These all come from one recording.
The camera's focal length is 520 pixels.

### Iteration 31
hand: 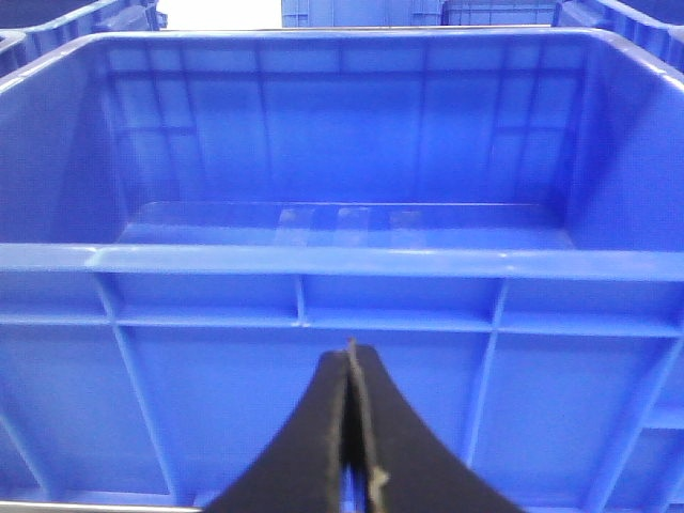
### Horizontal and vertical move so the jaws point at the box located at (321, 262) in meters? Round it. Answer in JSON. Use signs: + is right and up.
{"right_m": -0.01, "up_m": 0.01}


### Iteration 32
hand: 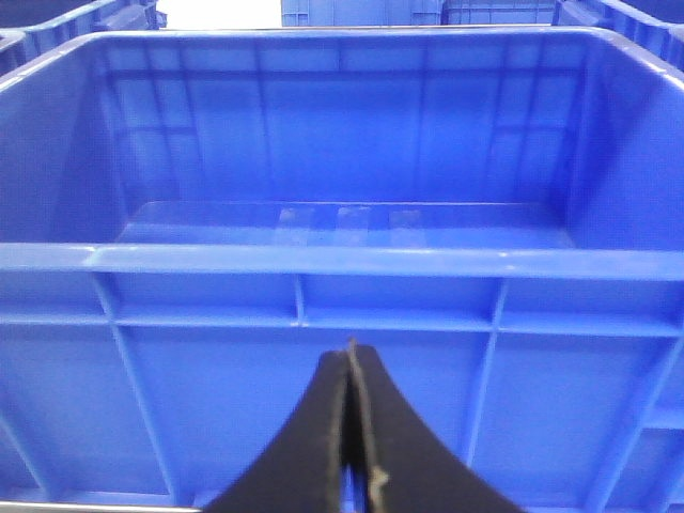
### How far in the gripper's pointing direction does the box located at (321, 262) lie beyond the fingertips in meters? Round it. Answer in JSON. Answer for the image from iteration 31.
{"result_m": 0.06}

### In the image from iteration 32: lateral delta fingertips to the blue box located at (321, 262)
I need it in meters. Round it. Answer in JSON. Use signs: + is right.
{"right_m": -0.01}

